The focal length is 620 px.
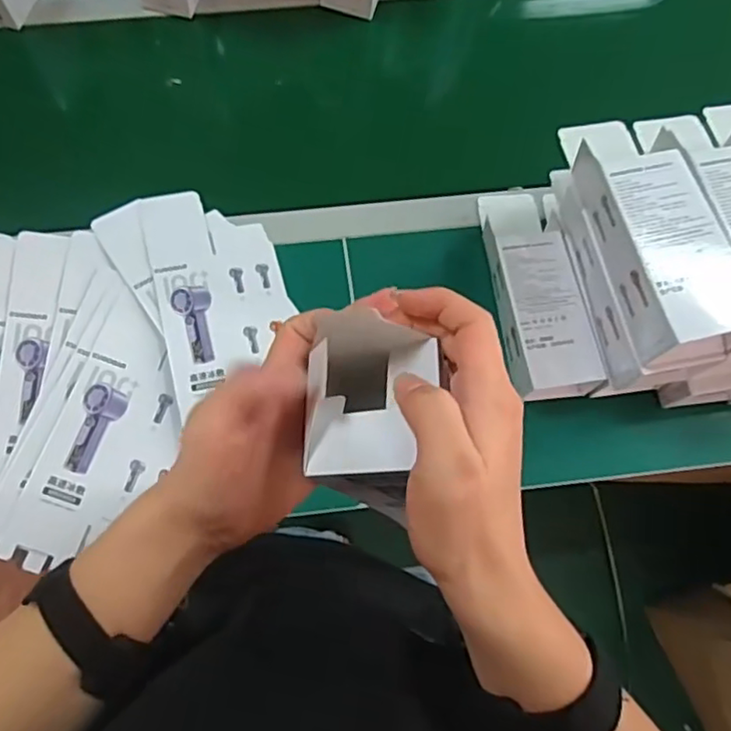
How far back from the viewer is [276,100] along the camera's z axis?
0.857 metres

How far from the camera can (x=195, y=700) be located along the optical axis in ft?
1.139

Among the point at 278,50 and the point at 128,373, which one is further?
the point at 278,50

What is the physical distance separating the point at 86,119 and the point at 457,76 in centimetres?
58.1

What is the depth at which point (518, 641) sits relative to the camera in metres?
0.296

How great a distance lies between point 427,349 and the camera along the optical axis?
0.335 m

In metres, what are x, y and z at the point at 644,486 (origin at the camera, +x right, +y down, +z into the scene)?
(0.591, 0.253, 1.418)

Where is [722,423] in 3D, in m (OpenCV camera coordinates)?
(0.382, 0.060, 0.716)

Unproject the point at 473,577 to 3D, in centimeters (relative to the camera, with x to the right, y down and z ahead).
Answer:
(4.6, 9.2, 28.8)

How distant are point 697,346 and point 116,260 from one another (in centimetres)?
56.0

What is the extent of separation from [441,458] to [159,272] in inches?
18.98

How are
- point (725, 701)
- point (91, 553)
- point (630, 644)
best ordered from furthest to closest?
point (630, 644)
point (725, 701)
point (91, 553)

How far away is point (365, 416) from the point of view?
34.5 centimetres

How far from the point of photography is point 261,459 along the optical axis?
34.1 centimetres

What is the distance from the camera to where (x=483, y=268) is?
709 millimetres

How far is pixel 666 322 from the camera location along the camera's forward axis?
495mm

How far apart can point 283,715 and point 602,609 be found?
1.198 meters

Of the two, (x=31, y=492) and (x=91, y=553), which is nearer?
(x=91, y=553)

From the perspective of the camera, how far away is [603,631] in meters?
1.373

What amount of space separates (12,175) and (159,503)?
0.773m

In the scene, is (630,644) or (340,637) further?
(630,644)

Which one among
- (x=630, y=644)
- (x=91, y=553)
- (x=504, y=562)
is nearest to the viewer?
(x=504, y=562)

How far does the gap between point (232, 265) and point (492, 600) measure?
481 mm
